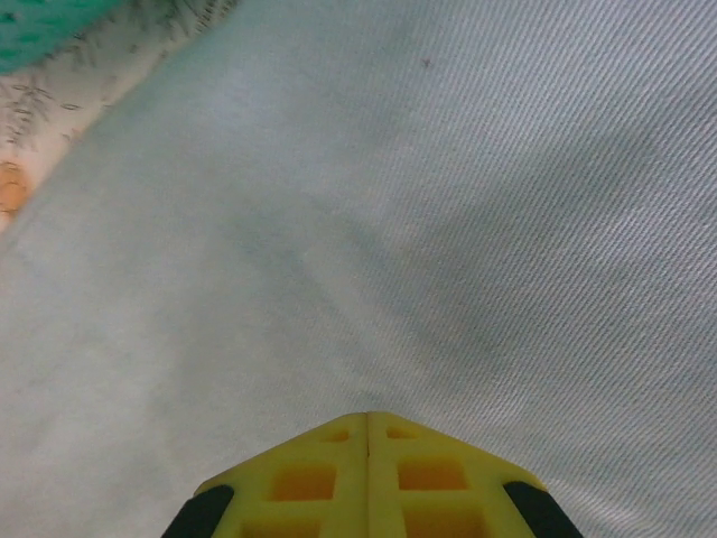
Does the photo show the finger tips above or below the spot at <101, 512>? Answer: above
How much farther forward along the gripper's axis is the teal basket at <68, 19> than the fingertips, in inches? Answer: approx. 3.1 inches
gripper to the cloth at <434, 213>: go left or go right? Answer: right
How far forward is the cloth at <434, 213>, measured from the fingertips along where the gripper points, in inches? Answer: approx. 1.8 inches
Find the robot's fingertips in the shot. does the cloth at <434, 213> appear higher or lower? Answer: higher
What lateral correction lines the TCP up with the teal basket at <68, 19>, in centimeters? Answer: 8.8 centimeters to the left
